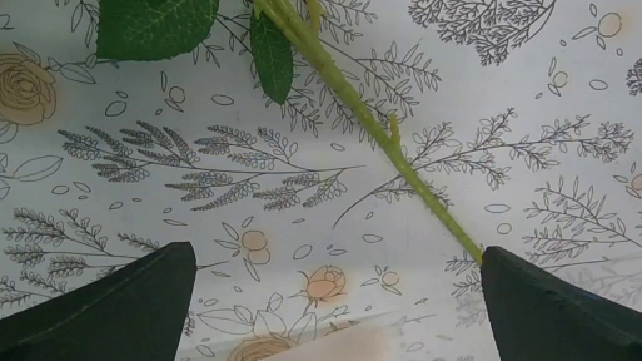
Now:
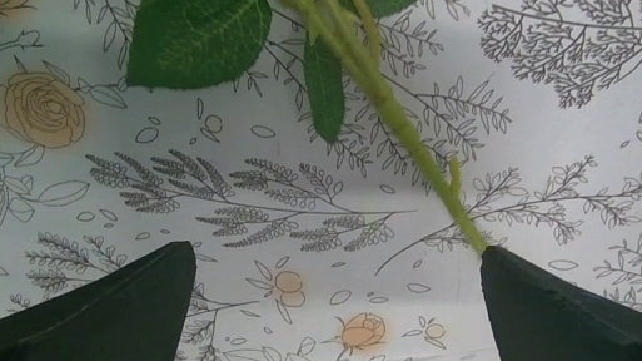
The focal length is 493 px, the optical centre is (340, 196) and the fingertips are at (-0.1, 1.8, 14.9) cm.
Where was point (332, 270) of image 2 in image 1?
[293, 226]
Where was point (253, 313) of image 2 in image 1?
[223, 274]
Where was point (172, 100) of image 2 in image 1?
[137, 75]
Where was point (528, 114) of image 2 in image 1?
[455, 73]
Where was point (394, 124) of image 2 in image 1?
[334, 86]
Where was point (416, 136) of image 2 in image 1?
[357, 97]
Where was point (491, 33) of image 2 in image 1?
[417, 2]
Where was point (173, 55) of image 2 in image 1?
[135, 32]
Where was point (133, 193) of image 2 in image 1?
[105, 164]
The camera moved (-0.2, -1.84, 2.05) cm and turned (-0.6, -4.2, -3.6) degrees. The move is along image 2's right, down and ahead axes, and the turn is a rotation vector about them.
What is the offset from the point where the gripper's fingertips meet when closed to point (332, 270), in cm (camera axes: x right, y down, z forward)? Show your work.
Match in image 1: (293, 226)
Lens distortion: small
With the camera's turn undone = (293, 226) rotated by (0.6, 4.2, 3.6) degrees = (328, 219)
Parallax in y = 219 - 270 = -51 px
Pixels from centre = 219 - 196 = 23 px
Depth = (focal length * move down - pixels from centre * move ahead) / parallax = (493 * (-1.84) - 23 * 2.05) / (-51) = (-907.12 - 47.15) / (-51) = -954.27 / (-51) = 18.7 cm
Right of the camera = (x - centre x) * depth / focal length = (332 - 340) * 18.7 / 493 = -0.3 cm
Down from the camera = (y - centre y) * depth / focal length = (270 - 196) * 18.7 / 493 = 2.8 cm
Offset = (right, down, depth) - fingertips = (-0.3, 2.8, 18.7) - (-0.1, 1.8, 14.9) = (-0.2, 1.0, 3.8) cm
Would closing now pinch that exact spot? no
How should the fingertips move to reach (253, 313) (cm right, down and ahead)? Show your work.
Match in image 1: (223, 274)
Lens distortion: small
With the camera's turn undone = (223, 274) rotated by (0.6, 4.2, 3.6) degrees = (256, 261)
Parallax in y = 261 - 313 = -52 px
Pixels from centre = 261 - 196 = 65 px
Depth = (focal length * move down - pixels from centre * move ahead) / parallax = (493 * (-1.84) - 65 * 2.05) / (-52) = (-907.12 - 133.25) / (-52) = -1040.37 / (-52) = 20.0 cm
Right of the camera = (x - centre x) * depth / focal length = (253 - 340) * 20.0 / 493 = -3.5 cm
Down from the camera = (y - centre y) * depth / focal length = (313 - 196) * 20.0 / 493 = 4.7 cm
Offset = (right, down, depth) - fingertips = (-3.5, 4.7, 20.0) - (-0.1, 1.8, 14.9) = (-3.4, 2.9, 5.1) cm
Would closing now pinch that exact spot? no
